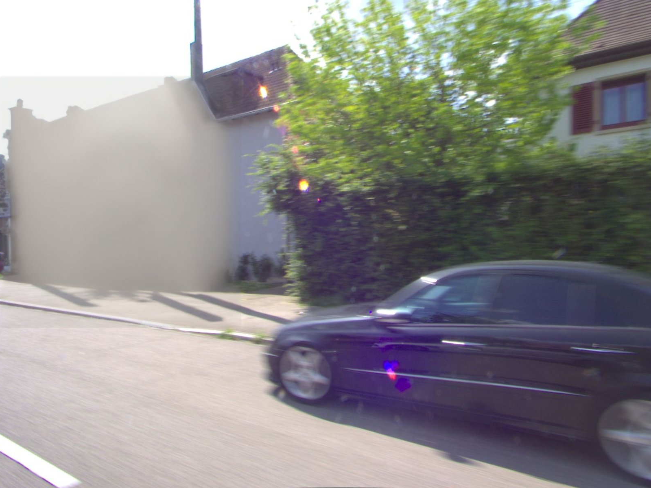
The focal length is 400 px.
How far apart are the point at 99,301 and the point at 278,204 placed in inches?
240

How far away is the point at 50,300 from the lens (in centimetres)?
1258

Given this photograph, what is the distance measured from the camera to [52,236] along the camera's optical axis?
87.0 ft

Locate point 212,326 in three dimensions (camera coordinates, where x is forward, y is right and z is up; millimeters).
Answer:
(8181, -2287, -1621)

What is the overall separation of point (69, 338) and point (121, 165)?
17.4 meters

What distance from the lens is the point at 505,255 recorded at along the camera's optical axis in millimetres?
8184

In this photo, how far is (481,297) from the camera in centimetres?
319

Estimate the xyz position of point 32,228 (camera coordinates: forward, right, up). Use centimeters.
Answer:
(2984, -2121, 108)

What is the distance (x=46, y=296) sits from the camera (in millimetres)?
13657

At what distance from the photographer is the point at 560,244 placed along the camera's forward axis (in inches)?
295

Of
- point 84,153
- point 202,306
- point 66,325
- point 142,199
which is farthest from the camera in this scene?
point 84,153

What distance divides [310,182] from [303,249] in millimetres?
1785

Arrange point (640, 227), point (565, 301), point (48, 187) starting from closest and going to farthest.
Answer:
point (565, 301) < point (640, 227) < point (48, 187)

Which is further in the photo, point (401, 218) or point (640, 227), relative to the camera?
point (401, 218)

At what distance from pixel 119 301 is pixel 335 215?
268 inches

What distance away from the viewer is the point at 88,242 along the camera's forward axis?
955 inches

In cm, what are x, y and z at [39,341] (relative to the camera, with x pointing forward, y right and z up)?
(710, -495, -163)

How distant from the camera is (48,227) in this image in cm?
2678

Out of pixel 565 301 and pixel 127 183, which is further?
pixel 127 183

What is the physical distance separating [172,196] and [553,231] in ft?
57.1

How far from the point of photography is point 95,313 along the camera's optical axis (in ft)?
33.6

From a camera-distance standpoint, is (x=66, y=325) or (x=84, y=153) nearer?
(x=66, y=325)

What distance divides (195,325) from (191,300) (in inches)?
152
